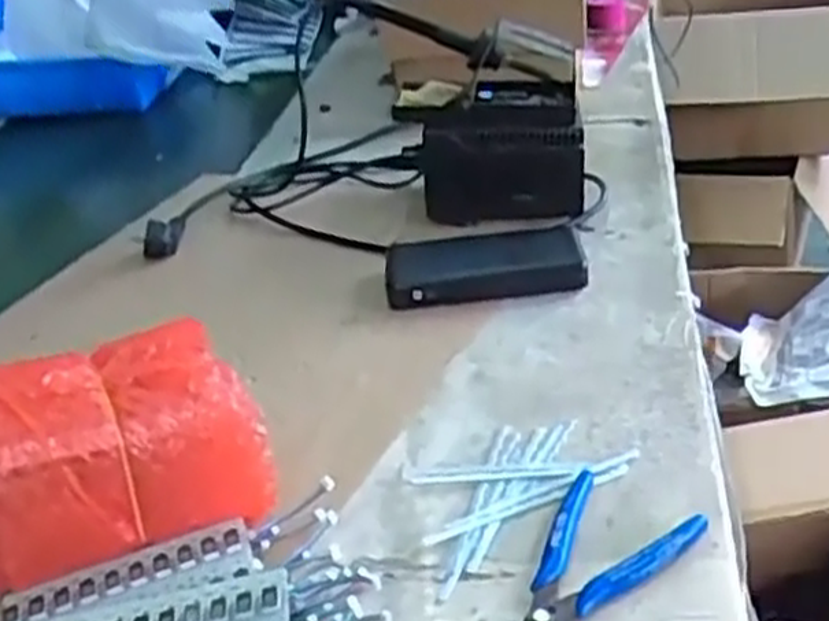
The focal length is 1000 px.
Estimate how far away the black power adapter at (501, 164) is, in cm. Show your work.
Edges: (420, 164), (584, 164)
True span ~ 14.4 cm
Apparent span = 584 - 420 = 164 px
Depth = focal length * true span / apparent span = 1000 * 14.4 / 164 = 87.8 cm
